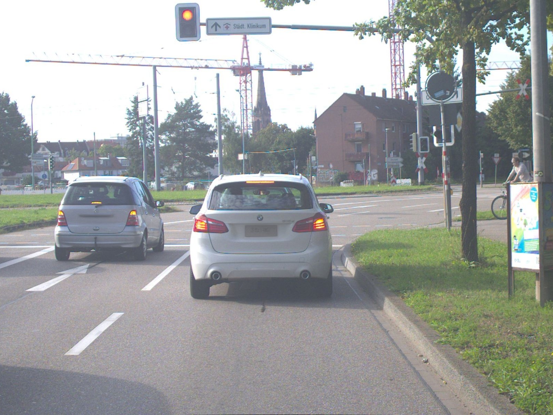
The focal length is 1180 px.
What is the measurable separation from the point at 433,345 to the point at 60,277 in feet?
31.7

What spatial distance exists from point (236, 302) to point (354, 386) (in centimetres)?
593

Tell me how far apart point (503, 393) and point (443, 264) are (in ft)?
30.7

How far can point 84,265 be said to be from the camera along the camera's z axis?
67.8 ft

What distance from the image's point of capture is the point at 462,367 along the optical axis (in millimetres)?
8670

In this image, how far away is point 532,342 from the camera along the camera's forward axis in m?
9.54

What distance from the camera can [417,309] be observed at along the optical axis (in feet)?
40.4

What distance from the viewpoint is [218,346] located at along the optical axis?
1080 centimetres

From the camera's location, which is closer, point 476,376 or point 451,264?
point 476,376

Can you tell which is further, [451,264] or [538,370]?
[451,264]

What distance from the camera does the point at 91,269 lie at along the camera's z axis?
19830 mm

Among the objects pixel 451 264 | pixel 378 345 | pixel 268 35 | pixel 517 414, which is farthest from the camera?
pixel 268 35

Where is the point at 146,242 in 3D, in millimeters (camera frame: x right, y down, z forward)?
(-2356, 629, 21431)

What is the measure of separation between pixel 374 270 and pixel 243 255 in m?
3.50

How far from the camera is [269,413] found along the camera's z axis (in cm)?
769

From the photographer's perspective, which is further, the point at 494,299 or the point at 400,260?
the point at 400,260

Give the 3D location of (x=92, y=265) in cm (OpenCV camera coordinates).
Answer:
(-319, 100, 2051)

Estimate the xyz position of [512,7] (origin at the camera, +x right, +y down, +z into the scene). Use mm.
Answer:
(3464, -2917, 17393)

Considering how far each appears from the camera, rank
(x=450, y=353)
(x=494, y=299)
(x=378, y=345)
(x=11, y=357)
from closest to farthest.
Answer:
(x=450, y=353) < (x=11, y=357) < (x=378, y=345) < (x=494, y=299)

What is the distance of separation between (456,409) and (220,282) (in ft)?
23.7

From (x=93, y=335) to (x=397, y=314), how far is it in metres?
3.35

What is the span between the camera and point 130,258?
2223 cm

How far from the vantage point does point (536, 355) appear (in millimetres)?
8888
